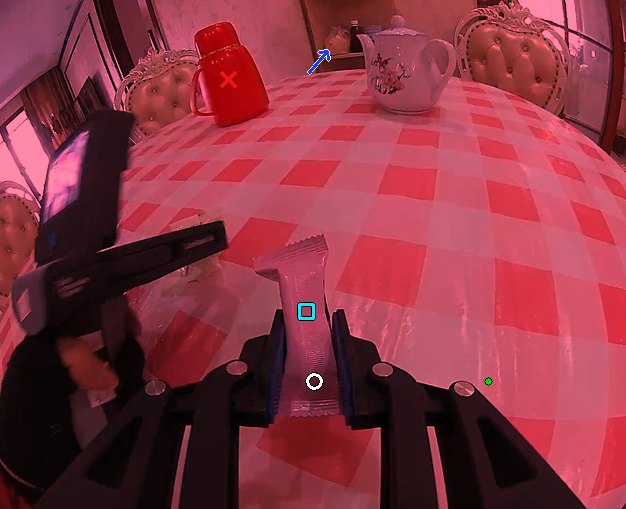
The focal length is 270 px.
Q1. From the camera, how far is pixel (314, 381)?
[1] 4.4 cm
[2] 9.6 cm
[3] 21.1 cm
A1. [2] 9.6 cm

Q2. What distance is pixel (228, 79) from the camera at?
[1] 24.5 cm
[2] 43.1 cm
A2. [2] 43.1 cm

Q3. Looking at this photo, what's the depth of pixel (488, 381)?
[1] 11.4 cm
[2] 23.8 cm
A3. [1] 11.4 cm

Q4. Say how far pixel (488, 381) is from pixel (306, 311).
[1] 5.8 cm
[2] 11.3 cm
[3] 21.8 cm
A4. [2] 11.3 cm

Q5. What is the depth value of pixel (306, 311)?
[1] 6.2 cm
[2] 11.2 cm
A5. [2] 11.2 cm

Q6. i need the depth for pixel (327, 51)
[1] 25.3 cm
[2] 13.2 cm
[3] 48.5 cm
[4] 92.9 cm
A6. [4] 92.9 cm

